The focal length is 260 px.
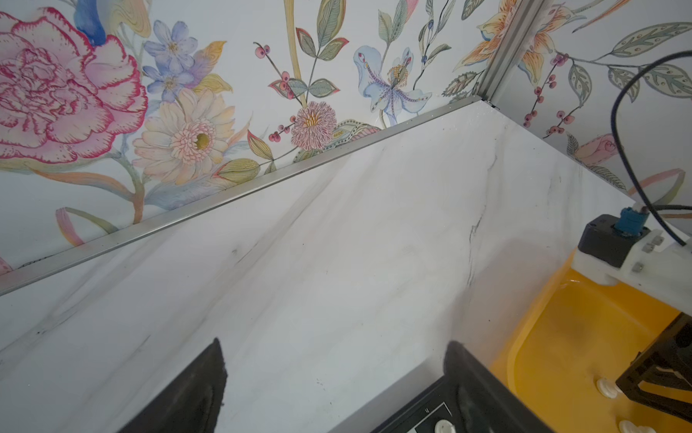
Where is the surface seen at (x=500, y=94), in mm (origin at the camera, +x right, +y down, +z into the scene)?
(374, -277, 641)

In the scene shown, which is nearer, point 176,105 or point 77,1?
point 77,1

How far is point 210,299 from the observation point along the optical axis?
29.6cm

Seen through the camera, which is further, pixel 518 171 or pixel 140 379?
pixel 518 171

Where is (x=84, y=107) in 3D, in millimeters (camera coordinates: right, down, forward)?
(-272, -105, 254)

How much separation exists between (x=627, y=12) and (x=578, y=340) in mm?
499

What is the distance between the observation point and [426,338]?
0.296 meters

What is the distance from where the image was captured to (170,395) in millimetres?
68

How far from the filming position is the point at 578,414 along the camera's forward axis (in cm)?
27.1

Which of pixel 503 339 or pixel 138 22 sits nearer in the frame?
pixel 138 22

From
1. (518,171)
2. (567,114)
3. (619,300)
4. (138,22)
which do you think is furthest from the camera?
(567,114)

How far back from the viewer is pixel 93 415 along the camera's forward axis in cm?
22.9

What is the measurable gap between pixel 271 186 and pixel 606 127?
24.84 inches

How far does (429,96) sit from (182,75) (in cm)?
47.9

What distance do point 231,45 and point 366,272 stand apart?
30.4cm

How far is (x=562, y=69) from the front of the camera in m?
0.529

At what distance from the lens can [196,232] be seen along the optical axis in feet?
1.123

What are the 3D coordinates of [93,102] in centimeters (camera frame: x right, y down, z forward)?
(-26.3, -11.1, 25.6)

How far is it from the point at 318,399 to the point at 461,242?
25.8 centimetres

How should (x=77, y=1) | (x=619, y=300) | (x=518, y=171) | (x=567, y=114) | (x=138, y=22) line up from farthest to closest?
1. (x=567, y=114)
2. (x=518, y=171)
3. (x=619, y=300)
4. (x=138, y=22)
5. (x=77, y=1)

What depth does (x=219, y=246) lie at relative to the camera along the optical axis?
33.4 cm

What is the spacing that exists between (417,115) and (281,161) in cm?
32.3

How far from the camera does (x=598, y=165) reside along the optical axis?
0.542m
